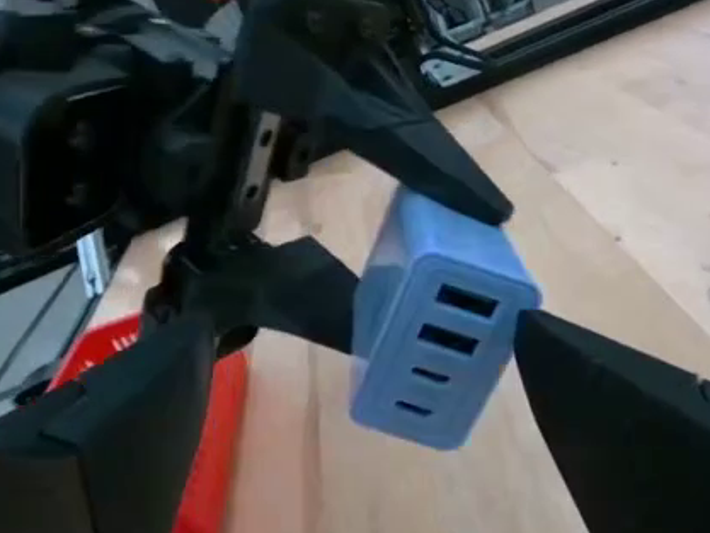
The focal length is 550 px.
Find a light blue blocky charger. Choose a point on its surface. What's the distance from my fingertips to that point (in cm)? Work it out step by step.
Where the fingertips would meet: at (364, 332), depth ≈ 10.9 cm
Light blue blocky charger: at (446, 292), depth ≈ 11.1 cm
Ahead = object depth − fingertip depth = 11.1 − 10.9 = 0.2 cm
Right of the fingertips ≈ 1.7 cm
Down from the fingertips ≈ -0.8 cm
Straight-line distance = √(ahead² + right² + down²) = √(0.2² + 1.7² + (-0.8)²) = 1.9 cm
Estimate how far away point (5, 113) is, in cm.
12.6
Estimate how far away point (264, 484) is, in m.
0.276
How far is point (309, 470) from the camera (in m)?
0.272
